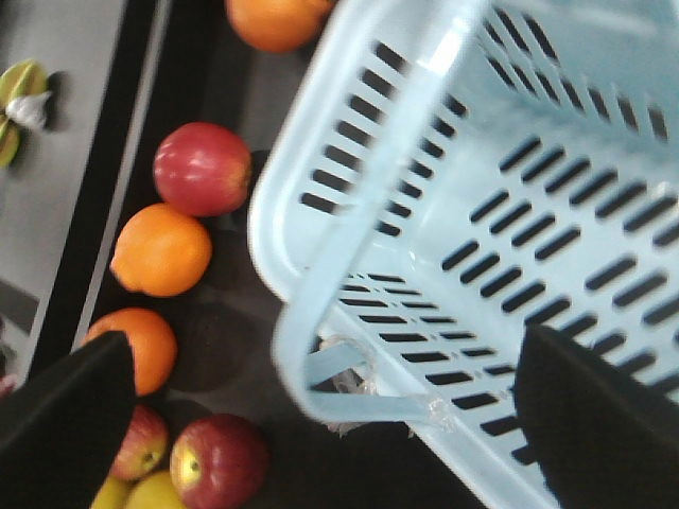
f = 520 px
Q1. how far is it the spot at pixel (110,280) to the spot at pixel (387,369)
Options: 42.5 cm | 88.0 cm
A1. 42.5 cm

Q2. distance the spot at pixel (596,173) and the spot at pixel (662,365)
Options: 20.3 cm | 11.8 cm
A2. 11.8 cm

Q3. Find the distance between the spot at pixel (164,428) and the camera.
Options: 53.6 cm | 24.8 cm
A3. 53.6 cm

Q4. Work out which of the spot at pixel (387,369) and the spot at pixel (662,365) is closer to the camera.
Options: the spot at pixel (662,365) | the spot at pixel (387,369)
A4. the spot at pixel (387,369)

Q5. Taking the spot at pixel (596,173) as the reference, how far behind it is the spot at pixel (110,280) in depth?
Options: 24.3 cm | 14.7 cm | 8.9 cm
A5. 24.3 cm

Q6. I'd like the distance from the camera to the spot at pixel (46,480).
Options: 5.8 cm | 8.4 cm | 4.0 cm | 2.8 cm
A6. 8.4 cm

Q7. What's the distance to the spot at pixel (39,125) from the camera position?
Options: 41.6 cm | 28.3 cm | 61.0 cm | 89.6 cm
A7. 89.6 cm

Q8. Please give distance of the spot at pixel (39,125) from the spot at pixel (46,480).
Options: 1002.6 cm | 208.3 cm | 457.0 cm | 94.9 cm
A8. 94.9 cm

